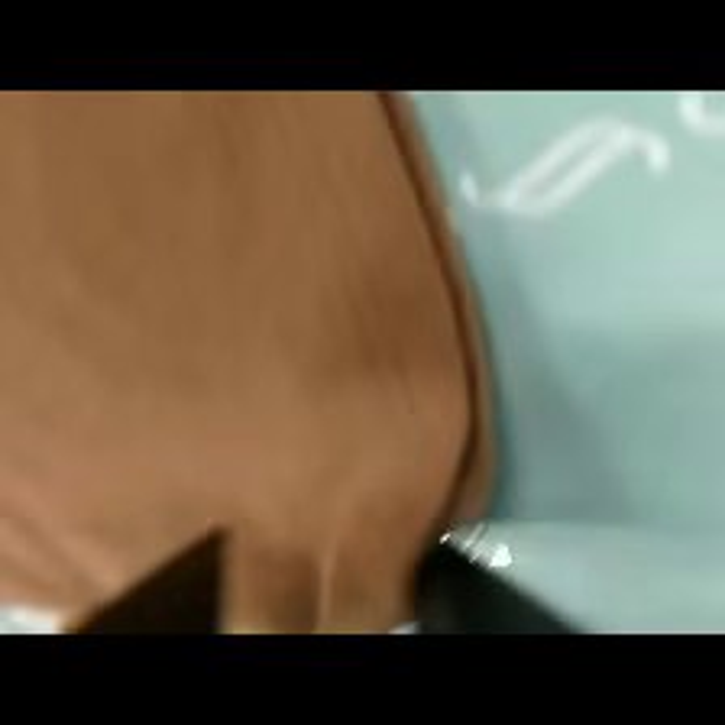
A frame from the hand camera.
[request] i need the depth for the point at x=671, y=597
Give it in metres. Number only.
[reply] 0.156
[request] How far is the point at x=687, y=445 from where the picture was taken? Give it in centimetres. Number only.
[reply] 13.8
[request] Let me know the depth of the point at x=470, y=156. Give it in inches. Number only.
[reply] 5.3
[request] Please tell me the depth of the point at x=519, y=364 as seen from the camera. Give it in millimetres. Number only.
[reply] 152
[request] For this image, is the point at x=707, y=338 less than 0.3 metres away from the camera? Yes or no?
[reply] Yes
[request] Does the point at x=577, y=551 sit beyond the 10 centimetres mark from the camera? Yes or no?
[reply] Yes
